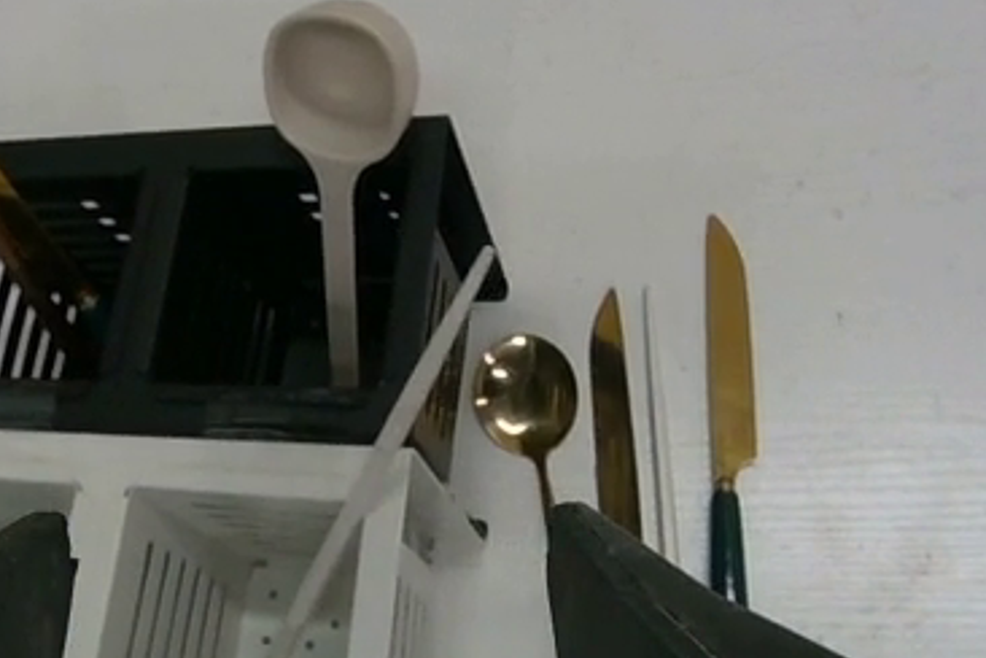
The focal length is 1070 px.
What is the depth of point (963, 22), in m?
0.426
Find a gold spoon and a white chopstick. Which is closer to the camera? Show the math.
Gold spoon: pixel (526, 397), depth ≈ 41.3 cm
White chopstick: pixel (354, 521), depth ≈ 29.4 cm
Depths: 29.4 < 41.3
Closer: white chopstick
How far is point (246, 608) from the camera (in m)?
0.404
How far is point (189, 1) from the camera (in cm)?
55.0
